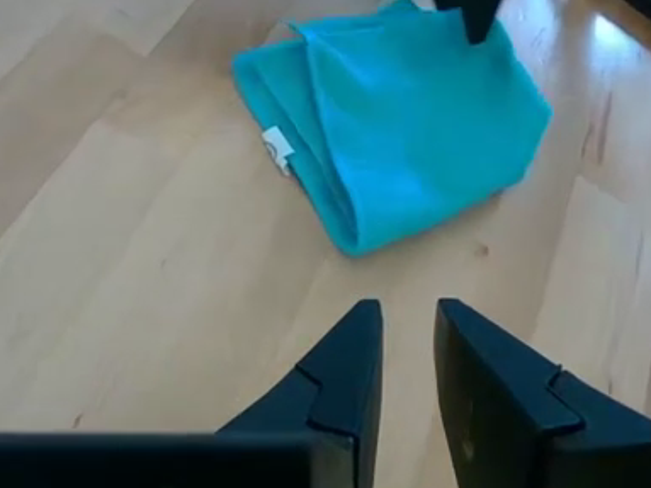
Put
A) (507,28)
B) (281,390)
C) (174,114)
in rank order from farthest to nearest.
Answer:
(507,28), (174,114), (281,390)

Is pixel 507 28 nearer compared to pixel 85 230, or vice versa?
pixel 85 230

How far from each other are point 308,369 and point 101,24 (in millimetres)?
304

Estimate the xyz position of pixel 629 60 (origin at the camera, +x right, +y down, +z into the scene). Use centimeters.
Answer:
(26.6, -16.1, 46.3)

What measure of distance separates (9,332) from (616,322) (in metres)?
0.361

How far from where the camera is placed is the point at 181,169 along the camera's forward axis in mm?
303

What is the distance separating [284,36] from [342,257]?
5.89 inches

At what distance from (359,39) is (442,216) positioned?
4.88 inches

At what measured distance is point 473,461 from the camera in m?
0.078

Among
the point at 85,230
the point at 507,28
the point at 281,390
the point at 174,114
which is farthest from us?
the point at 507,28

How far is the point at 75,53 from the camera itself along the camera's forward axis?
305mm

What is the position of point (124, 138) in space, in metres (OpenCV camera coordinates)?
(-0.107, -0.056, 0.298)

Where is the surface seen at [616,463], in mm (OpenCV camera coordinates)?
(24, 18, 43)

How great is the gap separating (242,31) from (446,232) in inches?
7.05

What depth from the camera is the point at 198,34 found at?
1.093 feet

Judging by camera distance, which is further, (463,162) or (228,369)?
(463,162)

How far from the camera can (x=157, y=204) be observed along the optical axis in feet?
0.962

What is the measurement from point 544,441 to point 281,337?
0.791 feet

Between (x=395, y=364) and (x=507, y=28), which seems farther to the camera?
(x=507, y=28)

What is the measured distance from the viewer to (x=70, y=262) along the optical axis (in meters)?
0.271

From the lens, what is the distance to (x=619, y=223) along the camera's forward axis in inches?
15.67

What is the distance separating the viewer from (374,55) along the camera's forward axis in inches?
13.66

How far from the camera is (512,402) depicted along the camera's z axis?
6.6cm
